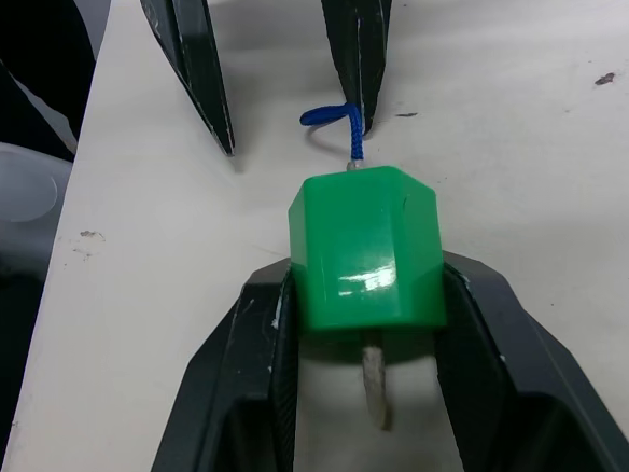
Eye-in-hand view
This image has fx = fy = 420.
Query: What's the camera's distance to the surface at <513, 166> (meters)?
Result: 0.110 meters
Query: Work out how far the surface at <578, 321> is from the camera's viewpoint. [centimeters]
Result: 8.9 centimeters
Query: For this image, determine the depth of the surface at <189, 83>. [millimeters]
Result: 105 millimeters
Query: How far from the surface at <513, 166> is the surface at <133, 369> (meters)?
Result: 0.106 meters
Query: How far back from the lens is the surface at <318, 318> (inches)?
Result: 3.0 inches
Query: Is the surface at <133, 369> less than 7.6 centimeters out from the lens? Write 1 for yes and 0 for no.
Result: 0
